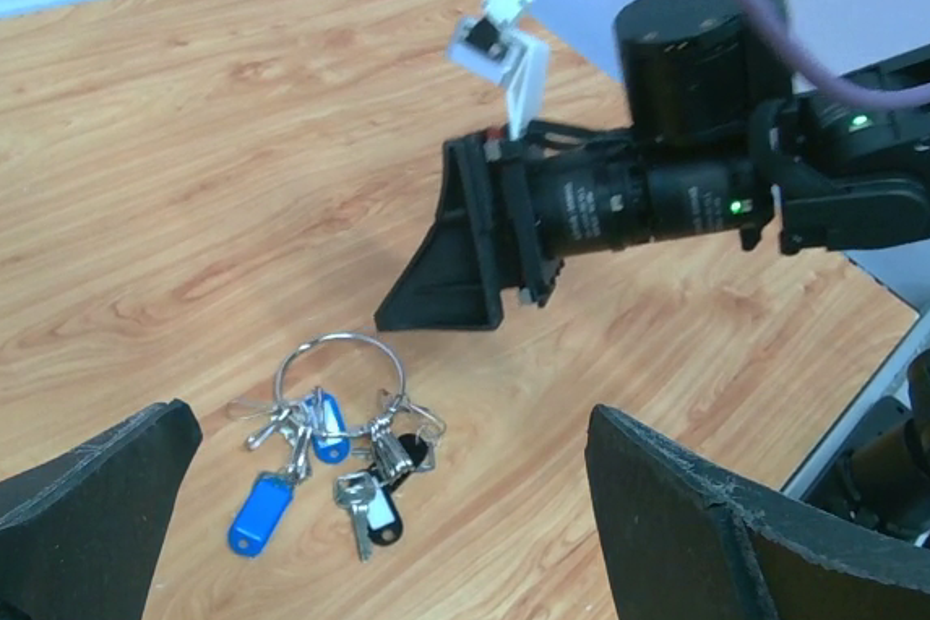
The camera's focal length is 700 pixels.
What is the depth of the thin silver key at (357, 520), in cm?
40.4
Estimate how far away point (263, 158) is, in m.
0.58
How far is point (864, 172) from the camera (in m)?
0.29
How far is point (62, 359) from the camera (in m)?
0.43
